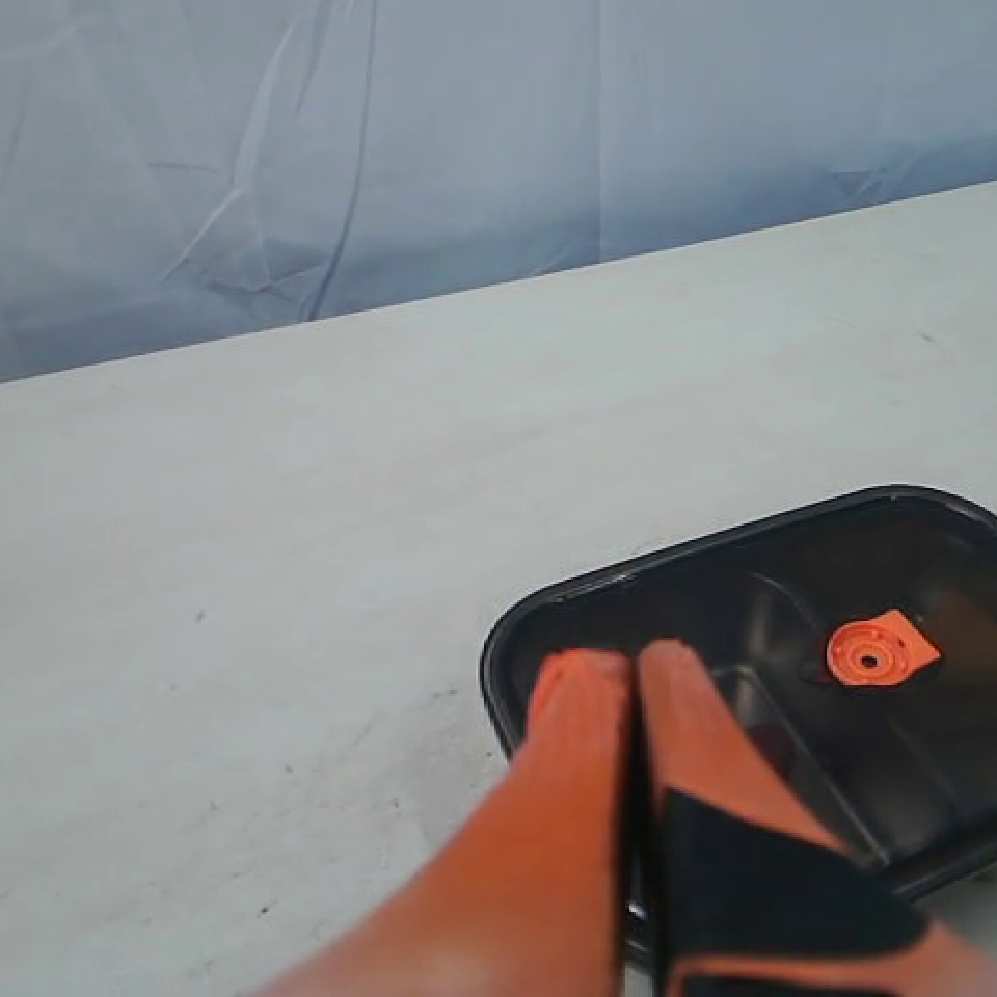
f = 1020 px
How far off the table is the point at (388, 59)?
13.4 centimeters.

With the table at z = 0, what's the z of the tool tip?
23.5 centimeters.

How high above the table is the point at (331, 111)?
10.8 centimeters.

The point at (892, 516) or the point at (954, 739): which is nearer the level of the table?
The point at (954, 739).

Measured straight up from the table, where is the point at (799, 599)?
4.3 centimeters.

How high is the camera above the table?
33.3 centimeters.

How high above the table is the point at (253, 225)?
4.4 centimeters.

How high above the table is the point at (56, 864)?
0.0 centimeters.

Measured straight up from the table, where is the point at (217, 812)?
0.0 centimeters.

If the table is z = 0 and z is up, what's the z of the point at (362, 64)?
13.3 centimeters.

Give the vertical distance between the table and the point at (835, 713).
2.5 centimeters.

